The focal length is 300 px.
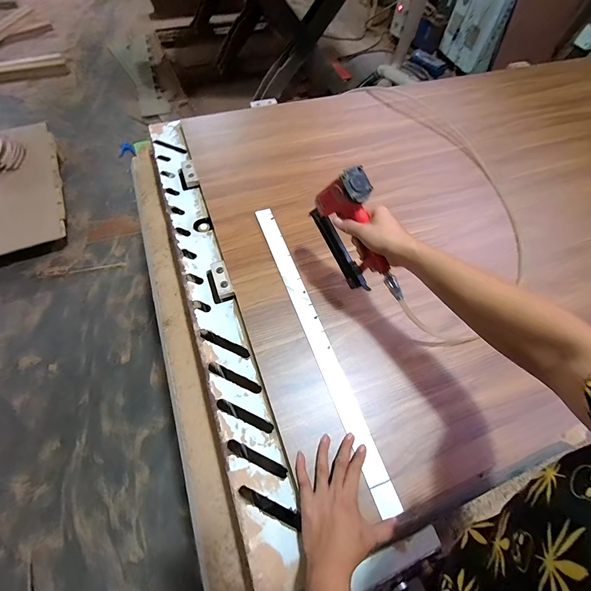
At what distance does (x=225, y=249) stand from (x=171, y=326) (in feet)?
0.846

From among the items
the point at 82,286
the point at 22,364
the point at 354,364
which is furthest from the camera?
the point at 82,286

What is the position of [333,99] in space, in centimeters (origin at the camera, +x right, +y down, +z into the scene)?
(14.5, -74.1, 113.2)

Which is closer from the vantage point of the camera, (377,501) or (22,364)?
(377,501)

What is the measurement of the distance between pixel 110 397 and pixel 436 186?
5.330 feet

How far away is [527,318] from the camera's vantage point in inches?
15.43

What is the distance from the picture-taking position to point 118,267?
175.7cm

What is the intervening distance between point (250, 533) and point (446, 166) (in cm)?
107.4

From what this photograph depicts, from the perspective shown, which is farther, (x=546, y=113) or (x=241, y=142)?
(x=546, y=113)

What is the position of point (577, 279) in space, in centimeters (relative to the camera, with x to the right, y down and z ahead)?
(71.8, -4.0, 76.2)

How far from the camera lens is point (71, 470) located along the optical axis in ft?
4.154

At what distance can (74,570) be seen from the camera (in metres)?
1.113

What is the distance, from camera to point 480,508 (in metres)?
0.636

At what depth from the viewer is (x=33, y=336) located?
1.555 metres

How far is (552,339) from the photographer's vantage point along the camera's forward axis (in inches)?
14.62

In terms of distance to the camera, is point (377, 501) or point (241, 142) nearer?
point (377, 501)

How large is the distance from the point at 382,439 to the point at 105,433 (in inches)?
52.02

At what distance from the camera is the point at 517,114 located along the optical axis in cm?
133.2

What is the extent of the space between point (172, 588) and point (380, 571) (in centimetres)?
105.2

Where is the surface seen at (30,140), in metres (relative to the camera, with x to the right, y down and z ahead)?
(-1.730, -1.010, 1.955)

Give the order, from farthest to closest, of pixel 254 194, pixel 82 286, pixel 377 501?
pixel 82 286 > pixel 254 194 > pixel 377 501

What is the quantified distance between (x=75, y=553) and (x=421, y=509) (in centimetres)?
136.1

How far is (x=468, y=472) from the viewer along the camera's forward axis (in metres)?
0.561
